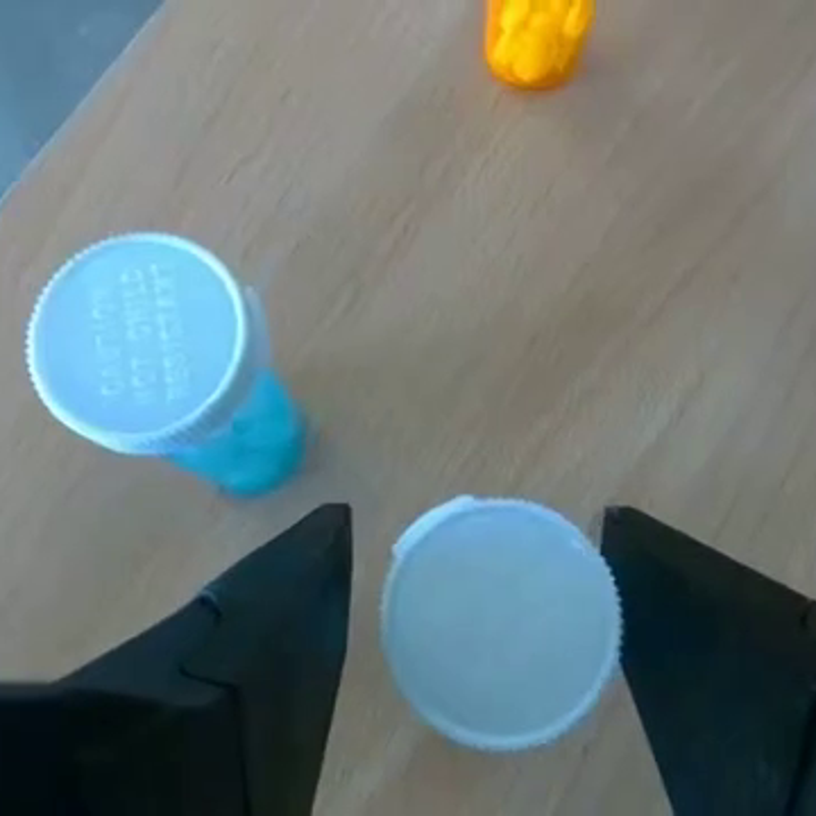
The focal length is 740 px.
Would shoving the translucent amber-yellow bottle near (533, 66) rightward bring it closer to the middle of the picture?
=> no
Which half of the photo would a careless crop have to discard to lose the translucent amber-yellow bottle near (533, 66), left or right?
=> right
